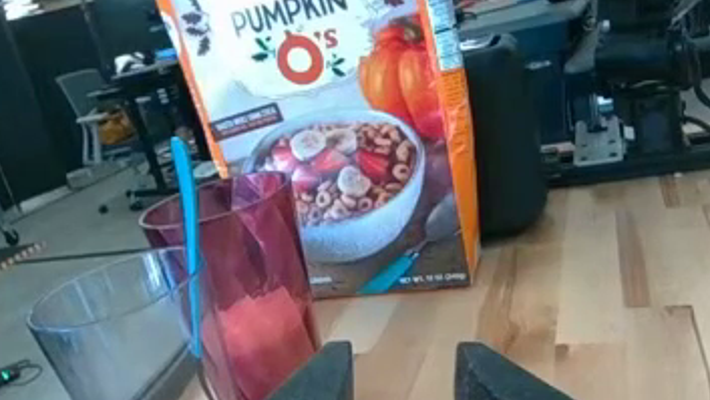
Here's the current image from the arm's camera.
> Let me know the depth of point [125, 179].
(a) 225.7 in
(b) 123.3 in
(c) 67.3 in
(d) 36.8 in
(a)
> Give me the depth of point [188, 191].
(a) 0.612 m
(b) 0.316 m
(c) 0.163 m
(b)
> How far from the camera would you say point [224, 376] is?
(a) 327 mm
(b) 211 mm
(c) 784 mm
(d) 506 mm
(a)
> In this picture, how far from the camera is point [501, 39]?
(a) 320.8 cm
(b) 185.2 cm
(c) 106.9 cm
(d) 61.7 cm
(d)
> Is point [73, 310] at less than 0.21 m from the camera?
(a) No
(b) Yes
(a)
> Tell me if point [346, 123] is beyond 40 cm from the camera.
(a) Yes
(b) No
(a)
